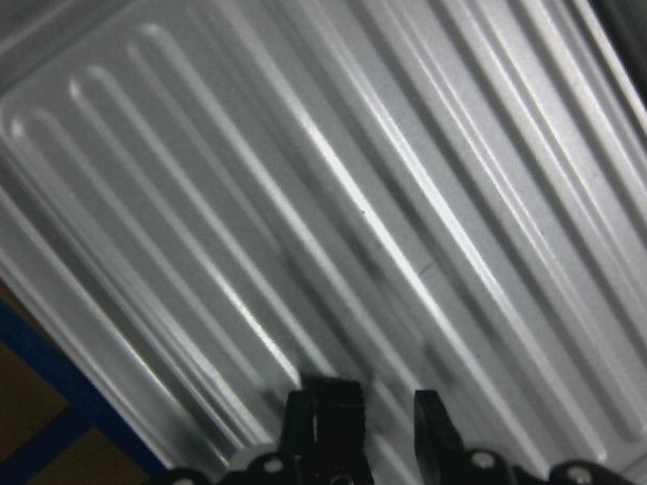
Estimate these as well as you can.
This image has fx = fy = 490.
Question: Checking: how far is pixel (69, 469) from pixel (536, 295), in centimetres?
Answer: approx. 16.5 cm

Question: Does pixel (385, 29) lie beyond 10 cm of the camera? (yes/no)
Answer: yes

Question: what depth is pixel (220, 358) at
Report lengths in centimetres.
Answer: approx. 15.9 cm

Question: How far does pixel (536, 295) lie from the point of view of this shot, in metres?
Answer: approx. 0.165 m

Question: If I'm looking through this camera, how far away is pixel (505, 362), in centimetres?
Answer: approx. 16.8 cm

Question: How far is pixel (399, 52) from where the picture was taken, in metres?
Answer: approx. 0.150 m

